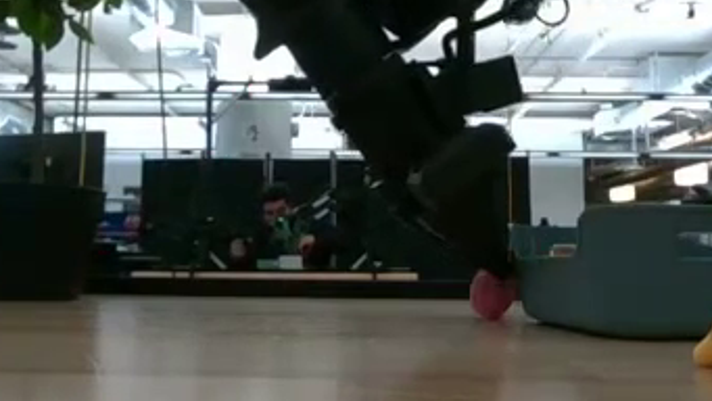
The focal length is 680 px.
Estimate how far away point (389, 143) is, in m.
0.415
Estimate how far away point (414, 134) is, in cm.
41.2
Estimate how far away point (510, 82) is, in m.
0.422
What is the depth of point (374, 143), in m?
0.419
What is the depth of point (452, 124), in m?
0.414
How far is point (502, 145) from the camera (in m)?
0.352
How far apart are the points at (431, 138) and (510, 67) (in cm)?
6.8
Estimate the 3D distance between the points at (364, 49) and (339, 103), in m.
0.036
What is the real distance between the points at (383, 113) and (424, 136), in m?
0.029
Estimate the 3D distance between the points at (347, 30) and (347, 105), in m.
0.045
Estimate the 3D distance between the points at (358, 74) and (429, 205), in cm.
10.2
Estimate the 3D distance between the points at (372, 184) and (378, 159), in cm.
7.2
